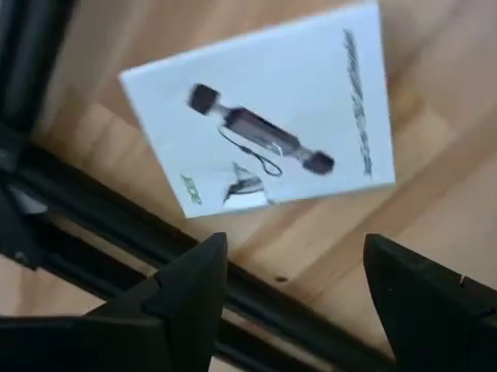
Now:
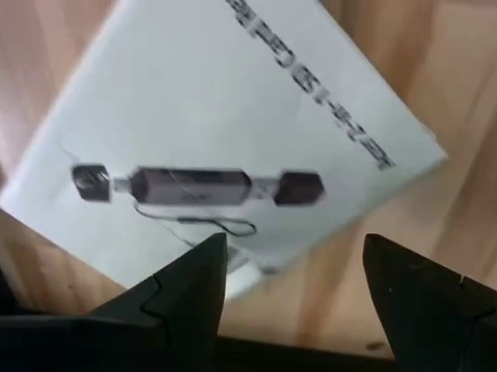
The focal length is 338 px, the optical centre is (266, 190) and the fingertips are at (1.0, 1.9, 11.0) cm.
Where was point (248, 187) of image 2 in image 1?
[294, 149]
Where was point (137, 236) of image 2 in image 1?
[207, 144]
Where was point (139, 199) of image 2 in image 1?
[226, 123]
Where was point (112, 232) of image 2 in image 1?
[192, 133]
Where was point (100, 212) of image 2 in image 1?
[193, 118]
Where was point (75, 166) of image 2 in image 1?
[199, 84]
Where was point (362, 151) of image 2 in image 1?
[361, 160]
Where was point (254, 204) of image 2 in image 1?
[290, 160]
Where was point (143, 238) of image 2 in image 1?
[211, 147]
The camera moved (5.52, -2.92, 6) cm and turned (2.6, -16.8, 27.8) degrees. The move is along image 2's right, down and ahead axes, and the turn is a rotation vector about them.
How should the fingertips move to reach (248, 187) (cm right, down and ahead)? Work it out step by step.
Match in image 1: (294, 149)
Lens distortion: small
Without the rotation = (294, 149) rotated by (-2.6, 16.8, -27.8) degrees = (374, 129)
Parallax in x = 374 - 248 = 126 px
Pixels from centre = 374 - 266 = 108 px
Depth = (focal length * move right - pixels from centre * move ahead) / parallax = (338 * 5.52 - 108 * 6) / 126 = (1865.76 - 648) / 126 = 1217.76 / 126 = 9.7 cm
Right of the camera = (x - centre x) * depth / focal length = (248 - 266) * 9.7 / 338 = -0.5 cm
Down from the camera = (y - centre y) * depth / focal length = (187 - 190) * 9.7 / 338 = -0.1 cm
Offset = (right, down, depth) - fingertips = (-0.5, -0.1, 9.7) - (1.0, 1.9, 11.0) = (-1.5, -2.0, -1.3) cm
If I closed now, would that point be between the fingertips? no
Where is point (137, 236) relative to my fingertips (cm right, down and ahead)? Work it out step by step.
Match in image 1: (207, 144)
Lens distortion: small
Without the rotation = (207, 144) rotated by (-2.6, 16.8, -27.8) degrees = (292, 168)
Parallax in x = 292 - 137 = 155 px
Pixels from centre = 292 - 266 = 26 px
Depth = (focal length * move right - pixels from centre * move ahead) / parallax = (338 * 5.52 - 26 * 6) / 155 = (1865.76 - 156) / 155 = 1709.76 / 155 = 11.0 cm
Right of the camera = (x - centre x) * depth / focal length = (137 - 266) * 11.0 / 338 = -4.2 cm
Down from the camera = (y - centre y) * depth / focal length = (236 - 190) * 11.0 / 338 = 1.5 cm
Offset = (right, down, depth) - fingertips = (-4.2, 1.5, 11.0) - (1.0, 1.9, 11.0) = (-5.2, -0.4, 0.0) cm
If I closed now, would that point be between the fingertips? no
